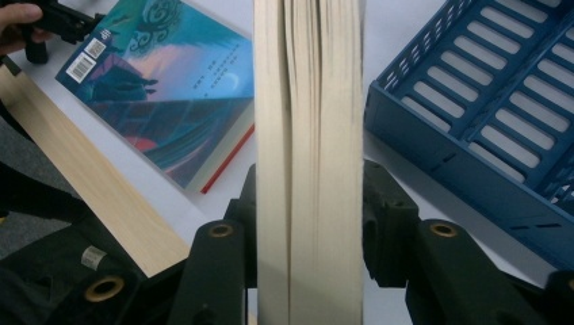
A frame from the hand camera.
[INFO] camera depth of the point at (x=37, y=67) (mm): 427
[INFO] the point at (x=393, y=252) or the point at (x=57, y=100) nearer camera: point at (x=393, y=252)
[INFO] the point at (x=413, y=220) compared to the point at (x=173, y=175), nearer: point at (x=413, y=220)
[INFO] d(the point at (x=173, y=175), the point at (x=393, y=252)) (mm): 269
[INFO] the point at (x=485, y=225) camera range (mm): 281
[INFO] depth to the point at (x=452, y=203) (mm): 290
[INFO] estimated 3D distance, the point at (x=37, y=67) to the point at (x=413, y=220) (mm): 553
